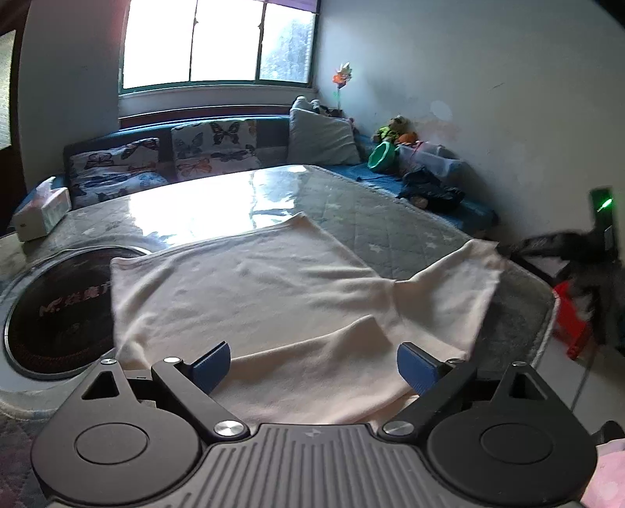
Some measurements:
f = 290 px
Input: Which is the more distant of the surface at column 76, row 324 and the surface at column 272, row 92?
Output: The surface at column 272, row 92.
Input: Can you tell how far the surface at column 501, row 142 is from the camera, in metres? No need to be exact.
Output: 1.5 m.
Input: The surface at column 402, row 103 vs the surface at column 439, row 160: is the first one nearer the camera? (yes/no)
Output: No.
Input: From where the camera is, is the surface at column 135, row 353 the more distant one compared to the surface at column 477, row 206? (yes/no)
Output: No.
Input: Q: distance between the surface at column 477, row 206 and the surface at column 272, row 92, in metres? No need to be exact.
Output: 2.2 m.
